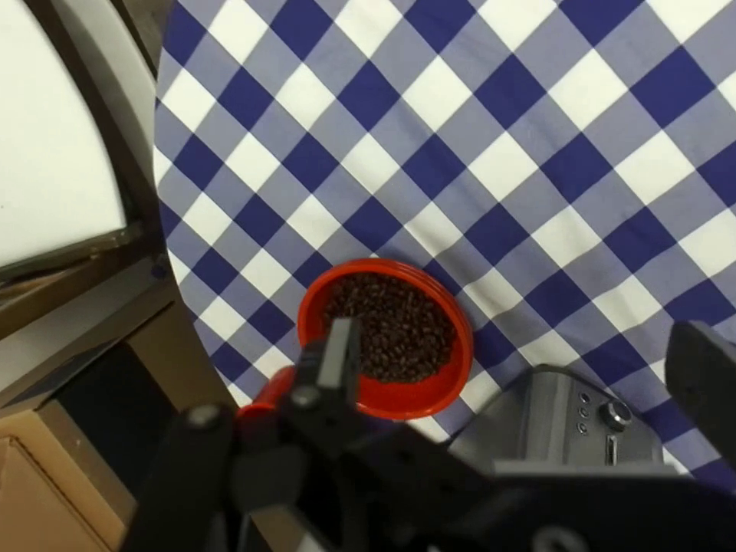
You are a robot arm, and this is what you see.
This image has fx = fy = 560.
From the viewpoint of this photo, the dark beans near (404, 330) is 53 centimetres away.
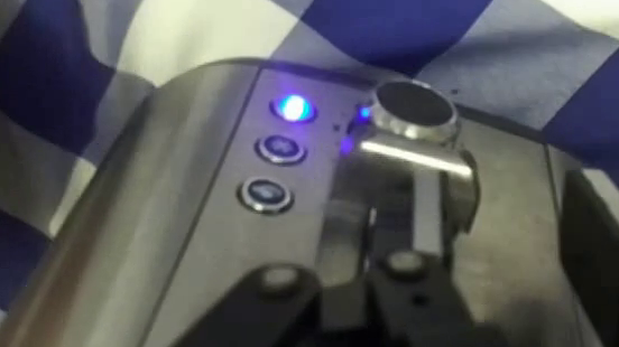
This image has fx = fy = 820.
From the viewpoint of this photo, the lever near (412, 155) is 18 centimetres away.
